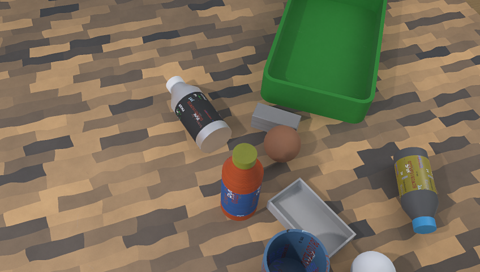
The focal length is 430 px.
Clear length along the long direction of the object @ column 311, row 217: 0.107 metres
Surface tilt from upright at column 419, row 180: 78 deg
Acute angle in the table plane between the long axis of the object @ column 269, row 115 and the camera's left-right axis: 20 deg
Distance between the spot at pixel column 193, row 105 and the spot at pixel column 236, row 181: 0.178 metres
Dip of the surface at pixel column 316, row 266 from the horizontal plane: 85 deg
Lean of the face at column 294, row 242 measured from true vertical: 3 deg
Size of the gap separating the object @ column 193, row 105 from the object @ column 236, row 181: 0.070 metres
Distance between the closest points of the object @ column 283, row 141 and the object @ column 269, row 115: 0.004 metres
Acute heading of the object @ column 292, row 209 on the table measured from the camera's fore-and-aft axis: 44 deg
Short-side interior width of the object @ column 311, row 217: 0.058 metres
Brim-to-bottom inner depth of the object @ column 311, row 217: 0.017 metres
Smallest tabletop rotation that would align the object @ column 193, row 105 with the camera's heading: 38 deg
